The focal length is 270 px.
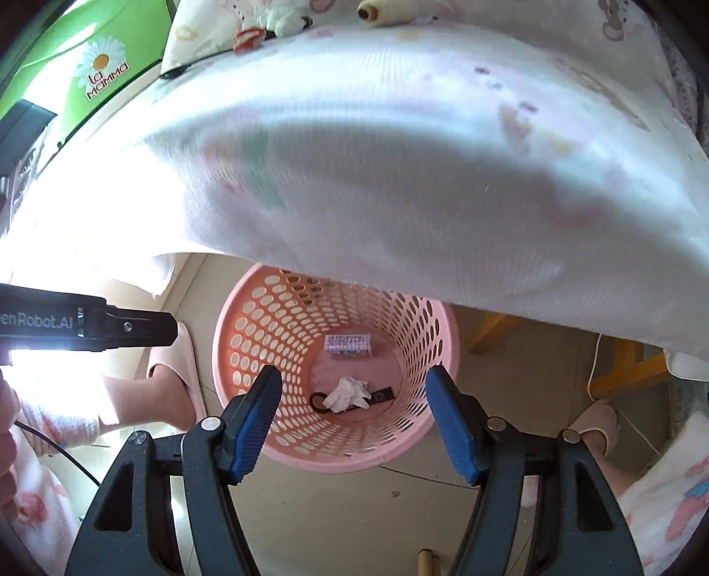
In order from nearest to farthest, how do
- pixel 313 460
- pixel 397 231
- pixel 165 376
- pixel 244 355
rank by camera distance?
pixel 397 231, pixel 313 460, pixel 244 355, pixel 165 376

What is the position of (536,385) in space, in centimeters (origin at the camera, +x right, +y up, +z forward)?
(31.8, -15.1, 38.1)

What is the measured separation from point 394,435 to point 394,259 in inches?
8.49

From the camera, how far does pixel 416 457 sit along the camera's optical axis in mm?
372

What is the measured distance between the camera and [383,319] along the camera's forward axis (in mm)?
414

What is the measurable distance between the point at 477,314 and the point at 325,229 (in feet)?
1.480

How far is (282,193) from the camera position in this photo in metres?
0.062

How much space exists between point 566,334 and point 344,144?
0.546 meters

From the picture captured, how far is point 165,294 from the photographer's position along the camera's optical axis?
49.0 cm

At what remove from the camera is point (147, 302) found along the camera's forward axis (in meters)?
0.443

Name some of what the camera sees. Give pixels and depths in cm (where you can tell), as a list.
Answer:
- pink perforated basket (248, 355): 30.3 cm
- black strip (383, 393): 41.6 cm
- green box (102, 67)
- small checked packet (348, 344): 42.4 cm
- crumpled white tissue (348, 395): 41.3 cm

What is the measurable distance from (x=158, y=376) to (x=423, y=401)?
440 mm

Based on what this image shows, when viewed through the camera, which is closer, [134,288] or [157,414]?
[157,414]

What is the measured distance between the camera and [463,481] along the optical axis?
34.1cm

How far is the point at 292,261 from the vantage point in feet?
0.316

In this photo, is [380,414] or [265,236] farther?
[380,414]

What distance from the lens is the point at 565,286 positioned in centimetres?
4.9

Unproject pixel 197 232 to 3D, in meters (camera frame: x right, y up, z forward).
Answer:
(-0.066, 0.028, 0.098)
